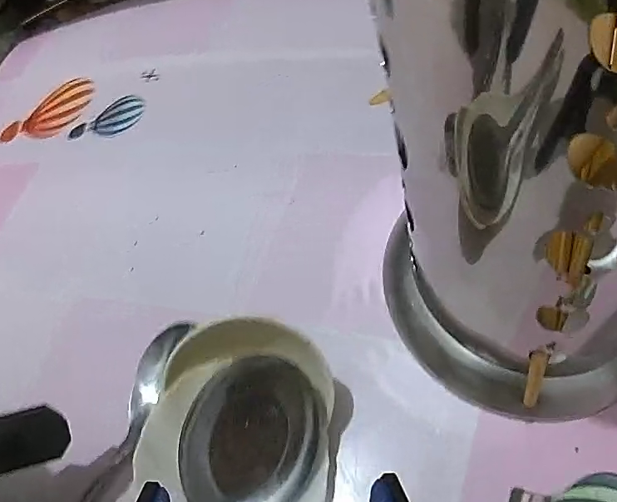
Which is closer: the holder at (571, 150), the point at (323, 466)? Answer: holder at (571, 150)
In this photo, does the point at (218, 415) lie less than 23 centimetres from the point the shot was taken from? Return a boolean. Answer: True
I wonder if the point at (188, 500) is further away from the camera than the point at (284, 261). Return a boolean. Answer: False
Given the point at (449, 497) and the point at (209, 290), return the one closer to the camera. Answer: point at (449, 497)
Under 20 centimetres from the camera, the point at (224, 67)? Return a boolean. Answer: False
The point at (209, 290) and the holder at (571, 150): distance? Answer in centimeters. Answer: 17.0
